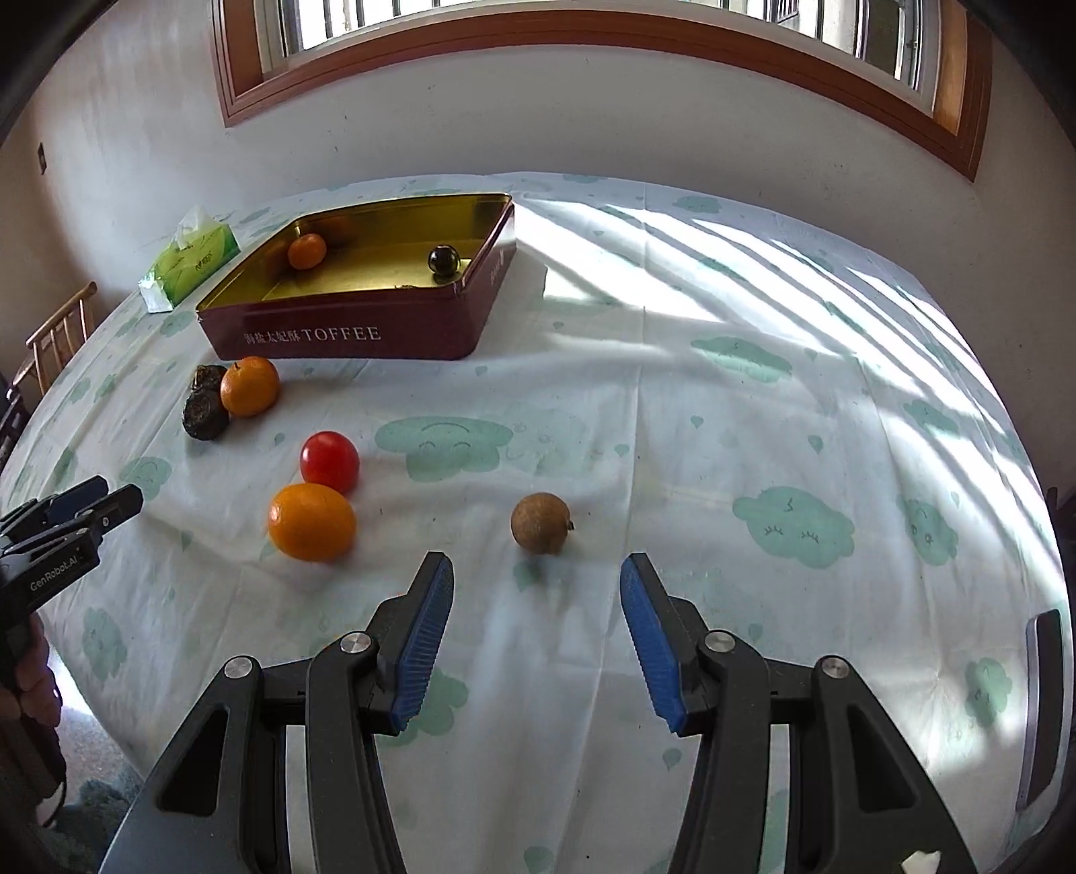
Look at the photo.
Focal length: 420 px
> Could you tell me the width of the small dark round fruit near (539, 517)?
0.9 inches.
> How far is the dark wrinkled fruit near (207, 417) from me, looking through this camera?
8.1 inches.
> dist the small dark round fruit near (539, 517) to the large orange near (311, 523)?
3.7 inches.
